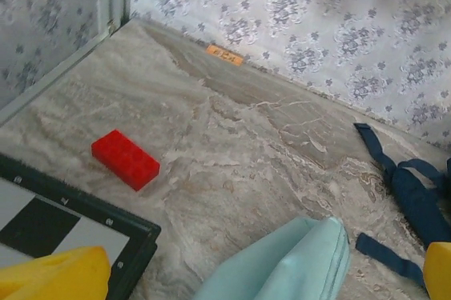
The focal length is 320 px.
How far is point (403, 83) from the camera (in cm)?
50.8
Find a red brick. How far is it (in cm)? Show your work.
Pixel: (125, 160)
Edge pixels: (99, 138), (152, 180)
Apparent size = √((152 - 99)² + (180 - 138)²) = 68 px
True size ≈ 6.8 cm
Depth = focal length × true size / apparent size = 320 × 6.8 / 68 = 32.0 cm
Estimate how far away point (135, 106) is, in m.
0.388
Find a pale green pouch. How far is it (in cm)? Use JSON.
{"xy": [272, 288], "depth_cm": 24.5}
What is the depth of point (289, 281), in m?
0.253
